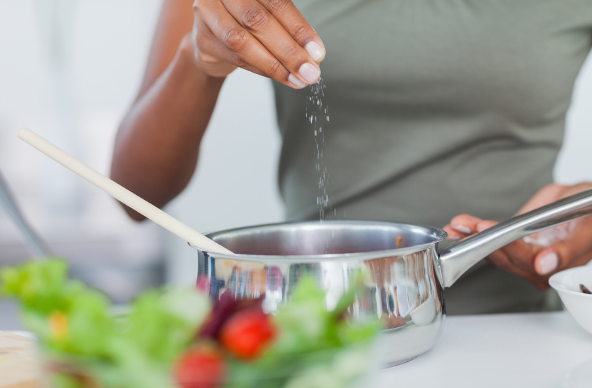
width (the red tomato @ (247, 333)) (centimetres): 2.7
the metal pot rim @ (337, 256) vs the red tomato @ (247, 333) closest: red tomato
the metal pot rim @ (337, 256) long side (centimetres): 17.9
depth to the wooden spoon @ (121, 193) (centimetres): 61.6
